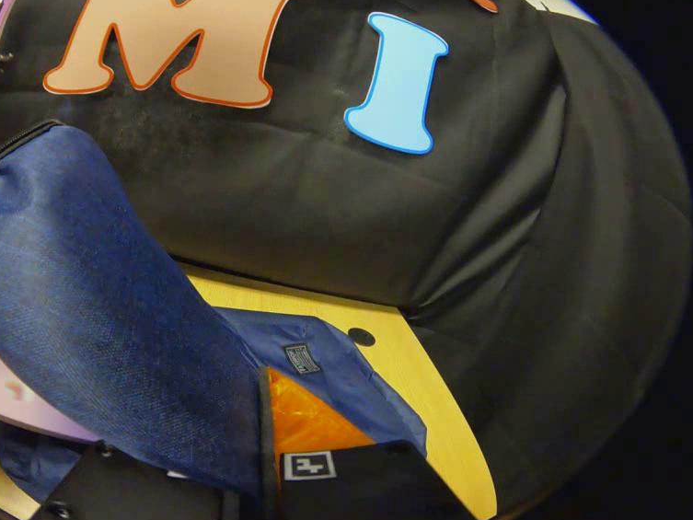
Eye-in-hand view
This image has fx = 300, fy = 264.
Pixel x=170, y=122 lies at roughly 33.3 centimeters from the camera.
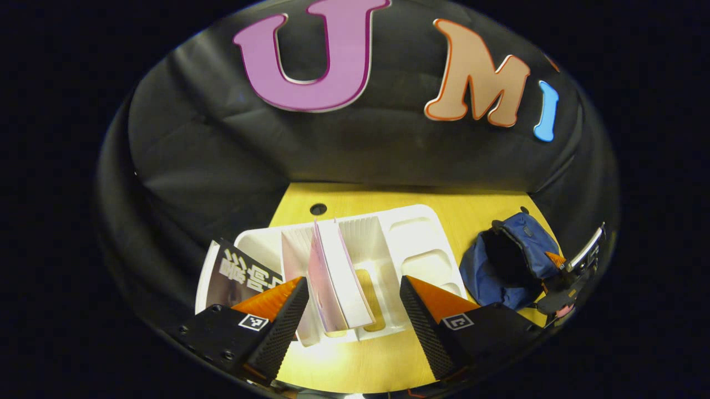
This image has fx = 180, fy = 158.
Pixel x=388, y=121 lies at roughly 33.6 centimeters from the camera.
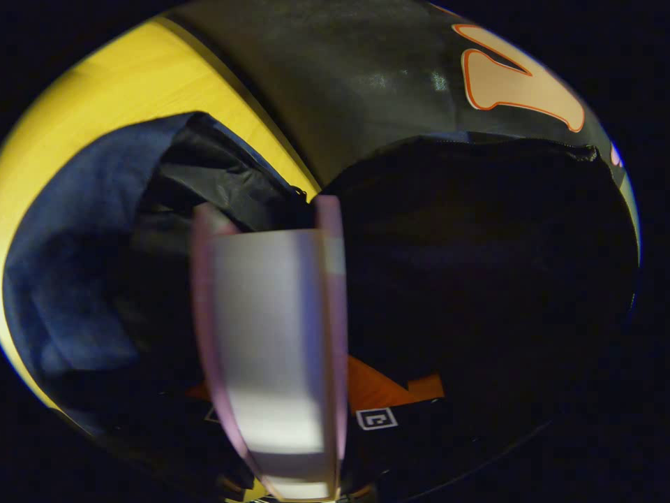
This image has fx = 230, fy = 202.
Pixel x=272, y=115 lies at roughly 30.8 centimeters from the camera.
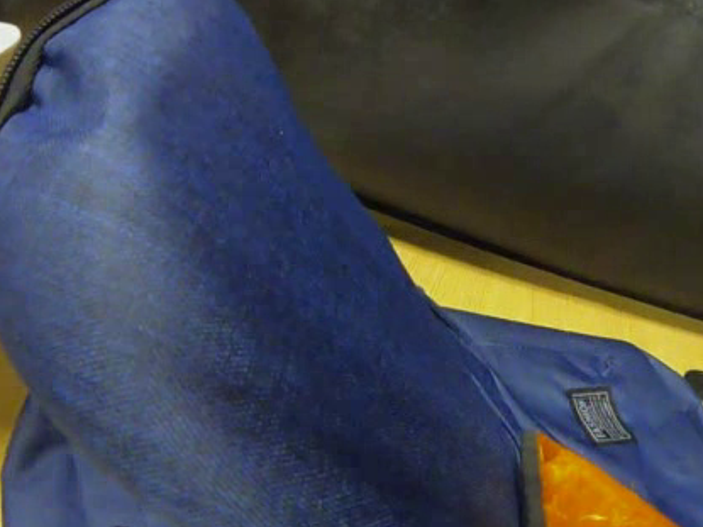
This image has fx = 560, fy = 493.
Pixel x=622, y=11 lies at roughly 35.3 centimeters from the camera.
